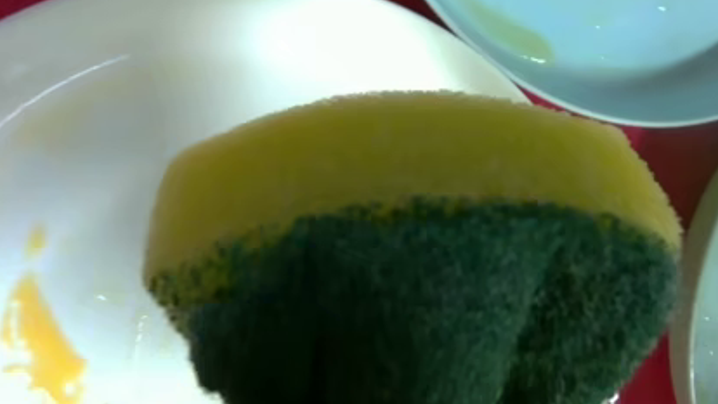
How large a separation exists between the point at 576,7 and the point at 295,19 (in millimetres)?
83

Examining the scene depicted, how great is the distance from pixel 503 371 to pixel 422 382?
0.011 meters

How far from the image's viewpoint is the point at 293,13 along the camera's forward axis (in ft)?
0.436

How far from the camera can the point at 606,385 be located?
0.069 meters

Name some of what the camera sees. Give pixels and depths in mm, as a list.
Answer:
- yellow-and-green sponge [411,278]: 54 mm
- blue plate [654,2]: 163 mm
- white plate [28,212]: 141 mm

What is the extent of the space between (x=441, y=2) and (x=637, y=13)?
0.068 m

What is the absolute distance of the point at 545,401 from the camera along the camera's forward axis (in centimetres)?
6.8

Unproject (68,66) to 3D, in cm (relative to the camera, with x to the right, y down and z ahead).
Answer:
(-6.1, -2.9, 12.9)

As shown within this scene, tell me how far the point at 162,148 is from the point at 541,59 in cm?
10.4

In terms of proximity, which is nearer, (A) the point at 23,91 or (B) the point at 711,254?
(A) the point at 23,91

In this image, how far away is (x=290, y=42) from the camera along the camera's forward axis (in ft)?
0.453

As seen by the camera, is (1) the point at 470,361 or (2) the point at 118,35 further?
(2) the point at 118,35

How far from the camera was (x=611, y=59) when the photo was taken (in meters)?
0.162

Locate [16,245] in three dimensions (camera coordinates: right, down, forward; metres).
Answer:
(-0.080, 0.010, 0.142)

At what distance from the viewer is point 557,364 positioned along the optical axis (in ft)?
0.215

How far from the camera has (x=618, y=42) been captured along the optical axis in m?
0.162

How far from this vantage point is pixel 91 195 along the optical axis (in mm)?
143
